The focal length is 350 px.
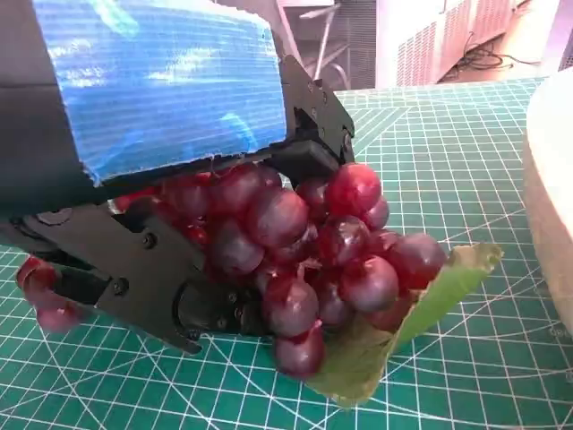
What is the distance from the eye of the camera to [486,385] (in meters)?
0.114

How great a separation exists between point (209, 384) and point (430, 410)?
7.6 cm

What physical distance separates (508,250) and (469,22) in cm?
262.7

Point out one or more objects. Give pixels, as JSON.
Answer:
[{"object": "grapes", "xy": [309, 255]}, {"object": "green leaf", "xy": [436, 292]}]

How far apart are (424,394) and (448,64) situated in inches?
96.38

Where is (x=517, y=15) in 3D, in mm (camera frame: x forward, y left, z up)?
(2899, -1932, 1680)

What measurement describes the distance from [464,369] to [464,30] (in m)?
2.620

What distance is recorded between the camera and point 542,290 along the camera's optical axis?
13.8 cm

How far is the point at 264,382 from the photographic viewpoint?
125 millimetres

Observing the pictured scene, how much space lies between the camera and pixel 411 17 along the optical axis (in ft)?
5.239

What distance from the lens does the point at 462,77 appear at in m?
2.191

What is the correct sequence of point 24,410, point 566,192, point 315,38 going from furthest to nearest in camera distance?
point 315,38
point 24,410
point 566,192

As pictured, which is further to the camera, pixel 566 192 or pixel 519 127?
pixel 519 127

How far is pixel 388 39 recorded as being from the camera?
59.19 inches

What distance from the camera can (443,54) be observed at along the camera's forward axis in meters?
2.037

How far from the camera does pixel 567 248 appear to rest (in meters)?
0.092

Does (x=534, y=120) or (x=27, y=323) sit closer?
(x=534, y=120)

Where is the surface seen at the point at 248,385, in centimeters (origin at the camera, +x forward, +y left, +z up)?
(12.5, 1.3, -6.0)
